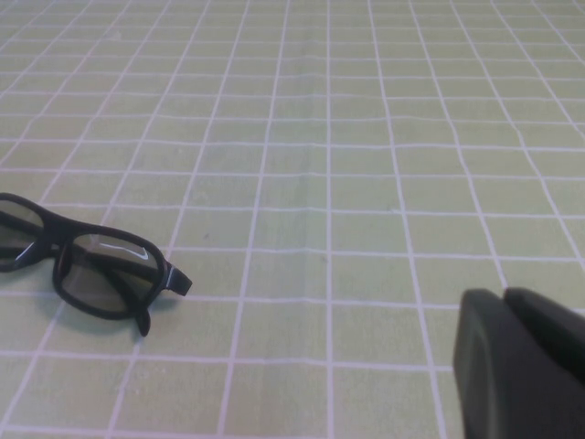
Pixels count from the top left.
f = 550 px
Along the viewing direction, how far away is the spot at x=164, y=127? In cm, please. The depth is 44.1 cm.
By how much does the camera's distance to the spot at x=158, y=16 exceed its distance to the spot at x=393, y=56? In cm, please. By about 9.0 cm.
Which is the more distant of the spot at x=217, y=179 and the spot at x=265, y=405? The spot at x=217, y=179, it's more distant.
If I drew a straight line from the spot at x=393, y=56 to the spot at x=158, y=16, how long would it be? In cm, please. Roughly 27.6 cm.
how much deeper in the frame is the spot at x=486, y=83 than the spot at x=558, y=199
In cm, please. 12.9 cm more distance.
